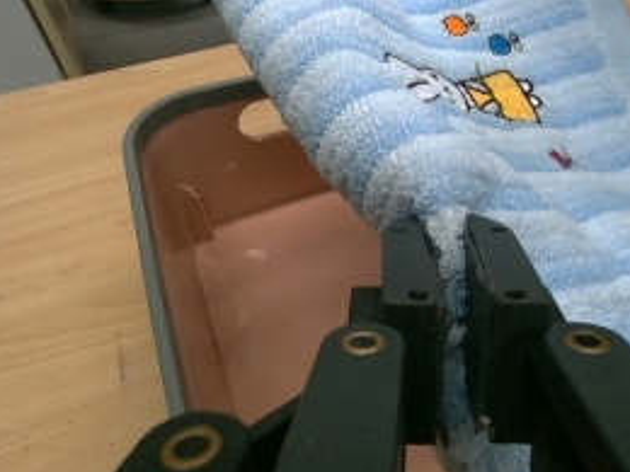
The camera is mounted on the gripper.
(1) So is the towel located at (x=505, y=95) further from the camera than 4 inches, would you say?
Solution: Yes
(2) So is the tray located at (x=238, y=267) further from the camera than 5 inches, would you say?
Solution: Yes
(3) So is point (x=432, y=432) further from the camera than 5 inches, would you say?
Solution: No
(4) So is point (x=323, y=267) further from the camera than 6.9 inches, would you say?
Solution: Yes
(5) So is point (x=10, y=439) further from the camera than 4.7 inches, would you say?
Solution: Yes
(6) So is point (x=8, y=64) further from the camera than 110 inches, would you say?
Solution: No
